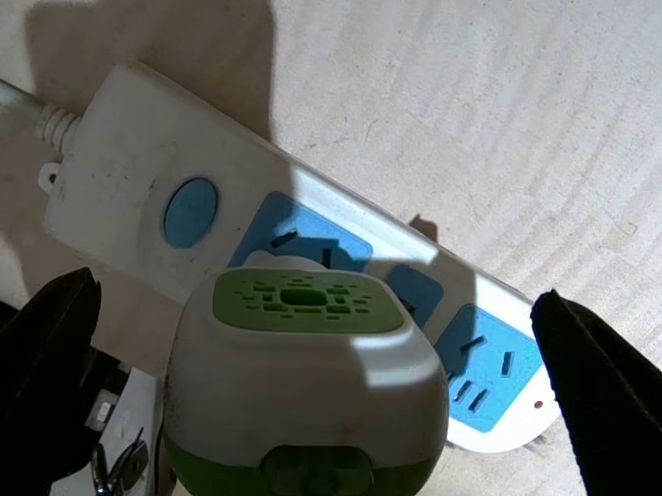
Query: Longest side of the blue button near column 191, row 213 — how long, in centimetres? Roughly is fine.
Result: It's 2 cm long.
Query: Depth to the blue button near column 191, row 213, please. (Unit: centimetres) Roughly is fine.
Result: Close to 16 cm.
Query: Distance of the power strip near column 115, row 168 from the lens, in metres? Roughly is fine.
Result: I'd say 0.16 m.
